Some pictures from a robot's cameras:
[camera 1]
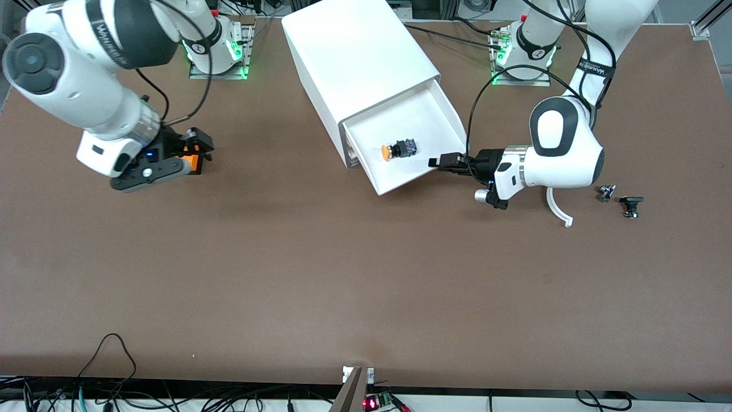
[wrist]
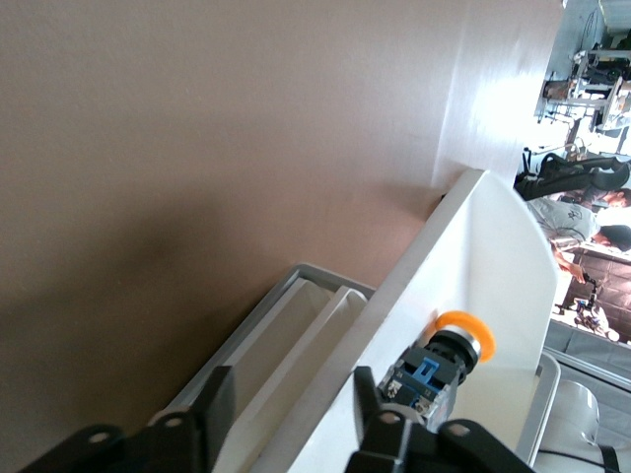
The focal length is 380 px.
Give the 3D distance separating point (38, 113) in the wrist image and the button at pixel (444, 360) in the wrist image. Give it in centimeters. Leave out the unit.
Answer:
27.5
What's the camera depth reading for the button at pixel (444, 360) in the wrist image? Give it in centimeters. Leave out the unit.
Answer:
21.7
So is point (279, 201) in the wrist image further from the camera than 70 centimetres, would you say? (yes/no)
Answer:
no
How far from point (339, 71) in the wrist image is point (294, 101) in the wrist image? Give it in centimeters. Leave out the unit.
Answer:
8.1
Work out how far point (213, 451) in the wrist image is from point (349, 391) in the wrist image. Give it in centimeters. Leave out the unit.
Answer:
6.1
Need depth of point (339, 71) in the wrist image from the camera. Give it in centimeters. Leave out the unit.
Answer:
42.7
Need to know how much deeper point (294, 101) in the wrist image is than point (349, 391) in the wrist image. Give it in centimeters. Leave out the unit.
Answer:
22.1
